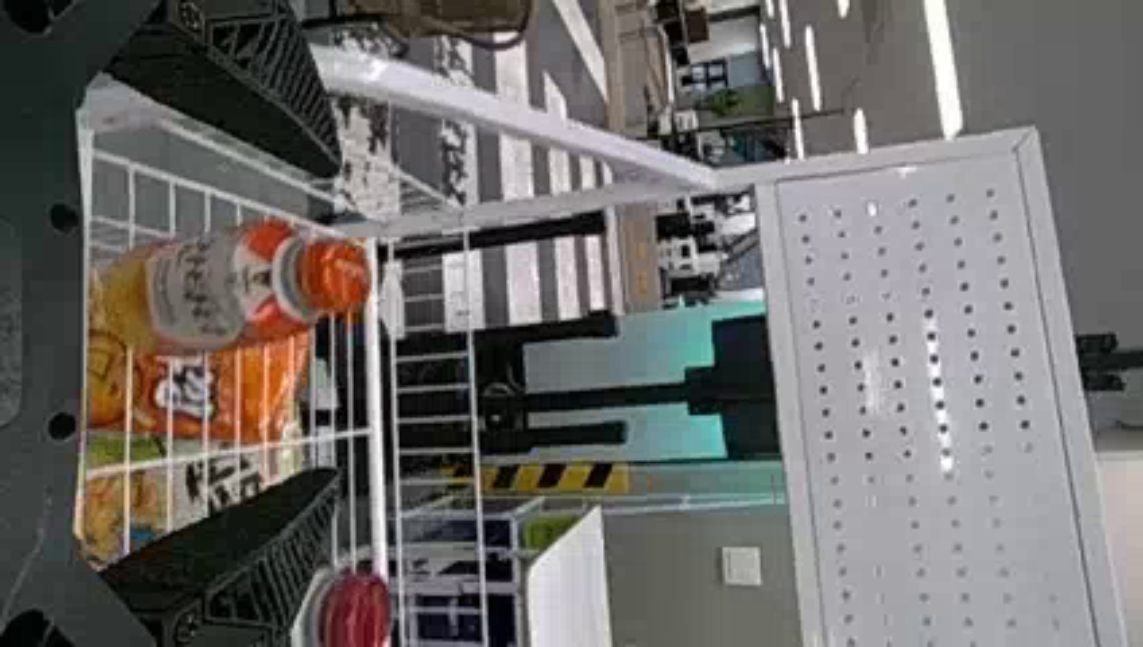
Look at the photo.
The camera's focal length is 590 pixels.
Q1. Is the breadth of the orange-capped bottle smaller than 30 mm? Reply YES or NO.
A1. NO

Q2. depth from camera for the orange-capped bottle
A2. 278 mm

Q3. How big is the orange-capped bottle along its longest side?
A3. 142 mm

